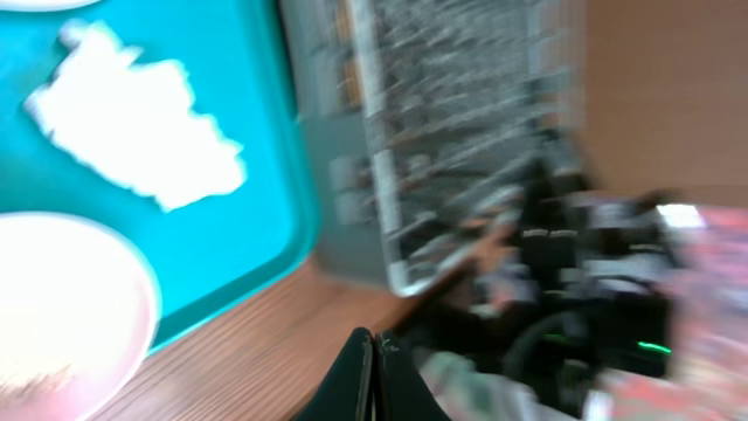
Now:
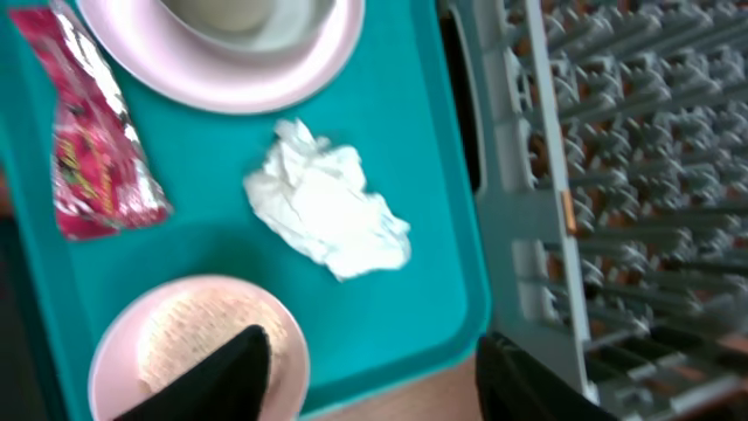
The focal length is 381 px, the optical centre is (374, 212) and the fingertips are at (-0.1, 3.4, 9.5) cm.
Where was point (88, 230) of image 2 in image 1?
out of view
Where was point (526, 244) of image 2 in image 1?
[341, 162]
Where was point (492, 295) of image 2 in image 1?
[313, 210]
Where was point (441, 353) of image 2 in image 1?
[277, 265]
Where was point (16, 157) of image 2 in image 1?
out of view
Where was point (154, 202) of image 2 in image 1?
out of view
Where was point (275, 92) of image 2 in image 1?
out of view
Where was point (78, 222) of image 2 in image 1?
out of view
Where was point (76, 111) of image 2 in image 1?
out of view
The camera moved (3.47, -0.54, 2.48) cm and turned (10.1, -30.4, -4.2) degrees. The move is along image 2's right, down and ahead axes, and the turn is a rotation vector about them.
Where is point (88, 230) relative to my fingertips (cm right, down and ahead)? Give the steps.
Match in image 1: out of view, so can't triangulate
Depth by eye ≈ 23.5 cm
Right of the camera ≈ -17.9 cm
Down from the camera ≈ 1.2 cm
From the fingertips = (right, down, depth) - fingertips = (-17.9, 1.2, 23.5) - (-0.1, 3.4, 9.5) = (-17.8, -2.2, 14.0) cm
Would closing now pinch that exact spot? no
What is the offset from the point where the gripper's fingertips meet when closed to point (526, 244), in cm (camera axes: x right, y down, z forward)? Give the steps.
Match in image 1: (341, 162)
Lens distortion: small
Without the rotation = (341, 162) rotated by (-10.1, 30.4, 4.2) degrees = (557, 235)
Parallax in x = 557 - 526 = 31 px
Pixels from centre = 557 - 374 = 183 px
Depth = (focal length * move right - pixels from centre * move ahead) / parallax = (381 * 3.47 - 183 * 2.48) / 31 = (1322.07 - 453.84) / 31 = 868.23 / 31 = 28.0 cm
Right of the camera = (x - centre x) * depth / focal length = (526 - 374) * 28.0 / 381 = 11.2 cm
Down from the camera = (y - centre y) * depth / focal length = (244 - 212) * 28.0 / 381 = 2.4 cm
From the fingertips = (right, down, depth) - fingertips = (11.2, 2.4, 28.0) - (-0.1, 3.4, 9.5) = (11.3, -1.0, 18.5) cm
Would closing now pinch that exact spot? no
